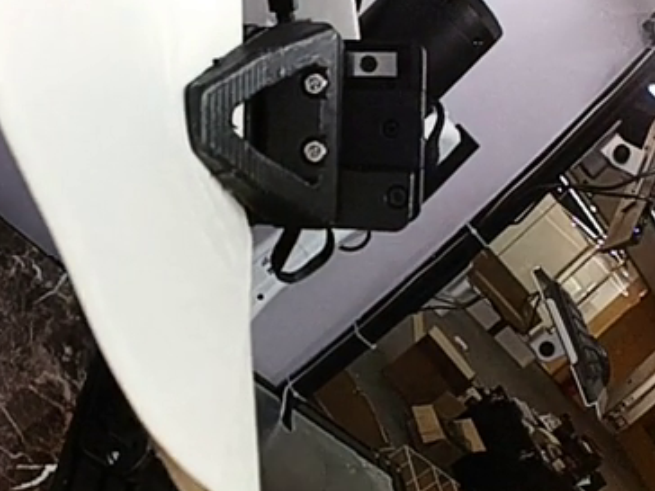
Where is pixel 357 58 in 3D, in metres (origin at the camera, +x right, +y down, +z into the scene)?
(0.011, -0.065, 0.208)

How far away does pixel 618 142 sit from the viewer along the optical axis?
742 millimetres

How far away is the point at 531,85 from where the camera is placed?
718mm

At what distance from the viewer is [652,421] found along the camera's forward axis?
4.928m

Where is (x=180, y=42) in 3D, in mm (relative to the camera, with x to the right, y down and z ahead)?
(-31, -43, 124)

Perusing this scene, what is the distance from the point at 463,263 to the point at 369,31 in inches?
21.94

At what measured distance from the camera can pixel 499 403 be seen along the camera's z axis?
358.1 cm

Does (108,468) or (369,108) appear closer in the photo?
(369,108)

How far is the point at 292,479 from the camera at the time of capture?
73.6cm

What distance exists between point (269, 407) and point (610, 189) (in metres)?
0.529

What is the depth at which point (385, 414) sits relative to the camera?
3375 millimetres

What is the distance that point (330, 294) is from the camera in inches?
32.06

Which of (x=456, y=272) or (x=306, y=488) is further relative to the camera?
(x=456, y=272)

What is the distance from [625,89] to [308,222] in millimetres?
681

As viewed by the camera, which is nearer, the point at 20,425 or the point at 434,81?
the point at 434,81

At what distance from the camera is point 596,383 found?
676mm

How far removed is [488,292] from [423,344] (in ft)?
10.031

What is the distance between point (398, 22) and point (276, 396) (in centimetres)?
66.9

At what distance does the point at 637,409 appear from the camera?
197.57 inches

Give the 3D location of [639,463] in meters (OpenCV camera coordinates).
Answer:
(2.832, 1.924, 4.847)

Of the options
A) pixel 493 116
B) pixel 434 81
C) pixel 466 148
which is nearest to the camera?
pixel 434 81

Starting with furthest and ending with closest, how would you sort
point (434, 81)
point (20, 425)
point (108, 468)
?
point (108, 468) > point (20, 425) > point (434, 81)

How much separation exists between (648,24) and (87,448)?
2.629 ft
